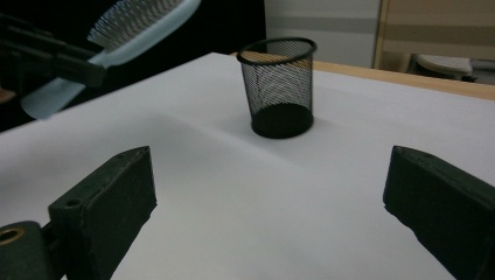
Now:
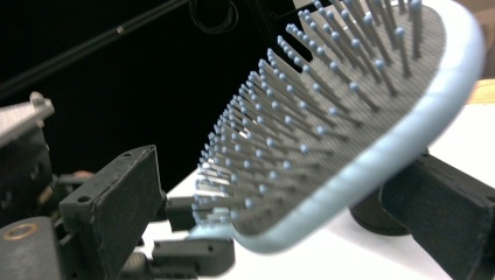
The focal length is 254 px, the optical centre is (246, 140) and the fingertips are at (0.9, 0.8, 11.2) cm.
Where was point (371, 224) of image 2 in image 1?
[263, 131]
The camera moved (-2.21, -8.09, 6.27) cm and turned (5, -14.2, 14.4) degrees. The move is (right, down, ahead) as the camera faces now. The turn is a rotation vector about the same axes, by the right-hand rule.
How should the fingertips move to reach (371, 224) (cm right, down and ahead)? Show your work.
Match in image 1: (263, 131)
Lens distortion: small
Corrected for the turn = (263, 131) rotated by (-5, 14.2, -14.4) degrees = (328, 141)
Disparity in y = 141 − 224 = -83 px
Pixels from centre = 141 − 140 = 1 px
Depth = (focal length × move down − pixels from centre × move ahead) ÷ disparity = (254 × (-8.09) − 1 × 6.27) ÷ (-83) = (-2054.86 − 6.27) ÷ (-83) = -2061.13 ÷ (-83) = 24.8 cm
Right of the camera ≈ 12.4 cm
Down from the camera ≈ 8.3 cm
From the fingertips = (right, down, depth) − fingertips = (12.4, 8.3, 24.8) − (0.9, 0.8, 11.2) = (11.5, 7.5, 13.6) cm
Between the fingers? no
